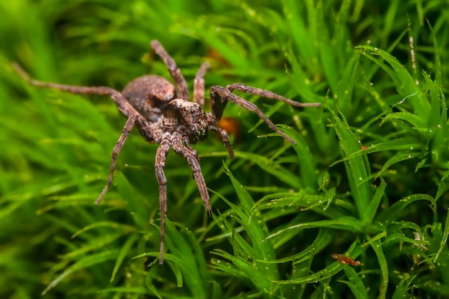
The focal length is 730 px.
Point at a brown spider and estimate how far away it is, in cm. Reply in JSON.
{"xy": [173, 117], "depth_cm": 5.9}
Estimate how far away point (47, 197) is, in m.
0.061
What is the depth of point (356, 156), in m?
0.050
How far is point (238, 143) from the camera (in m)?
0.059
